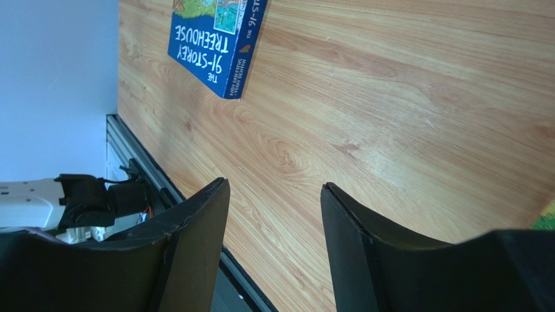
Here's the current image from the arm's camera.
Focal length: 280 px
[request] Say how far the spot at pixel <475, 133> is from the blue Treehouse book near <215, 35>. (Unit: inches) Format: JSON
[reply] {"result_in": 10}
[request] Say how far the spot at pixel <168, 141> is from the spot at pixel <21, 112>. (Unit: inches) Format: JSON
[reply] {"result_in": 16}
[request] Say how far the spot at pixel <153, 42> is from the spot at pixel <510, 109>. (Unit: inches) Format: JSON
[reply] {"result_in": 19}
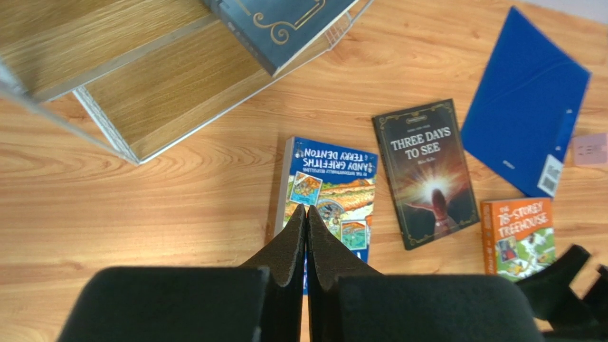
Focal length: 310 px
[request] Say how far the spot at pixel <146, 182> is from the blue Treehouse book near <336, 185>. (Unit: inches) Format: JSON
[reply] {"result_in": 9}
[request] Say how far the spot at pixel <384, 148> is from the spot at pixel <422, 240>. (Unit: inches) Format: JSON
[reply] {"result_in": 6}
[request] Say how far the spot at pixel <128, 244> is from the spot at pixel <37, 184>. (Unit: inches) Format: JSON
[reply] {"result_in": 4}
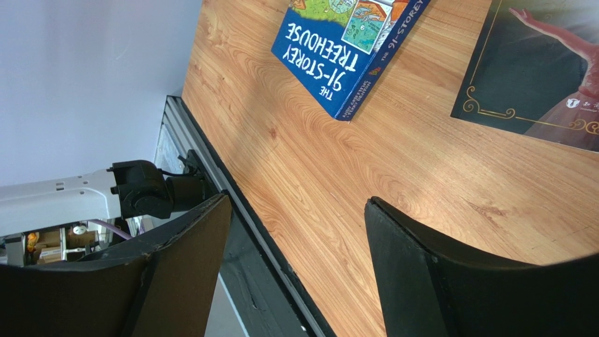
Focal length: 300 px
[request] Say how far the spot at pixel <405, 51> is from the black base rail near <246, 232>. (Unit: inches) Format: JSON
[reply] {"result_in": 13}
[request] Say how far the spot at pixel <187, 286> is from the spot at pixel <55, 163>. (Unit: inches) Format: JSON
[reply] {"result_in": 32}
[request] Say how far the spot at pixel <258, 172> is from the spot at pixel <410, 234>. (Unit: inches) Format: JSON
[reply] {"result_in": 14}
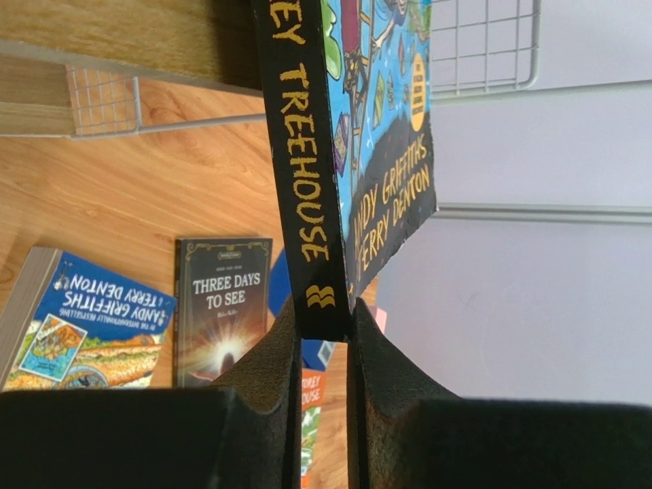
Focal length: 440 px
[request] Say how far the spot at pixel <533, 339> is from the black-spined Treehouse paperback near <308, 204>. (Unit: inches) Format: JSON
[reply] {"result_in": 35}
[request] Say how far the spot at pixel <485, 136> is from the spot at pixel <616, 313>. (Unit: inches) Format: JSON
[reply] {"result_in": 17}
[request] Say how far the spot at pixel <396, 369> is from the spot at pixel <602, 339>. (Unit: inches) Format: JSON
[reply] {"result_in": 36}
